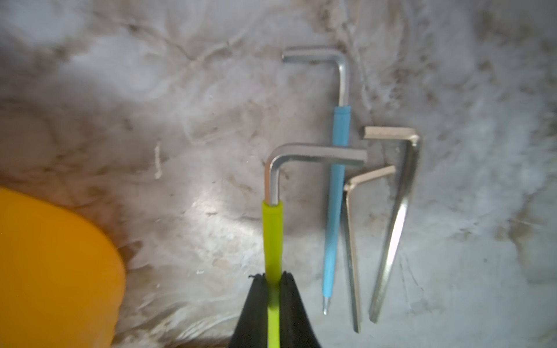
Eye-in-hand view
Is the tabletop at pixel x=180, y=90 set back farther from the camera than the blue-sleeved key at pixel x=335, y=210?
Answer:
no
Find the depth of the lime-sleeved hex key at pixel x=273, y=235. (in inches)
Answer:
~3.0 inches
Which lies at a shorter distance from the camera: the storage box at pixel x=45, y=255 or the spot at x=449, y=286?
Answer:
the storage box at pixel x=45, y=255
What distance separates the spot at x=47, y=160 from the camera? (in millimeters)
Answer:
~91 millimeters
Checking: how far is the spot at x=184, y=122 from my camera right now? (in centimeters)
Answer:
~8.9 centimeters
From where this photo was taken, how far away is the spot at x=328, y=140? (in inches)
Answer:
~3.8 inches
